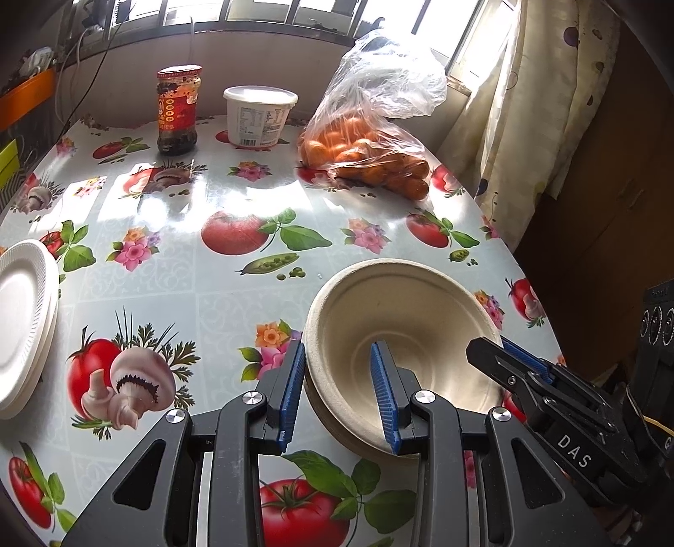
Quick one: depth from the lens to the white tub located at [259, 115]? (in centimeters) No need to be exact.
31 centimeters.
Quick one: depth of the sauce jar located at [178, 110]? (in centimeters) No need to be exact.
25 centimeters.
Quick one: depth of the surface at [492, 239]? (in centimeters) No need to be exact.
35 centimeters.
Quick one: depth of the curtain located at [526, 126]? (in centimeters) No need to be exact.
35 centimeters.
